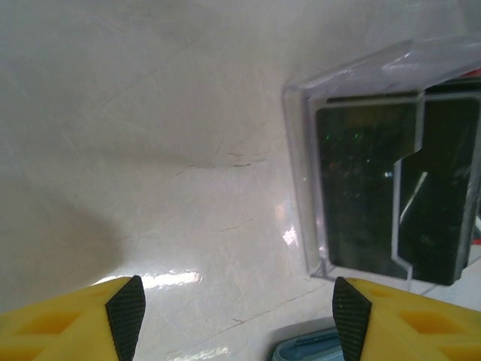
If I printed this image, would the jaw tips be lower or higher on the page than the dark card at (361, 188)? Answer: lower
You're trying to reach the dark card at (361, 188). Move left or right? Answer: right
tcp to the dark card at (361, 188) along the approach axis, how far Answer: 40 millimeters
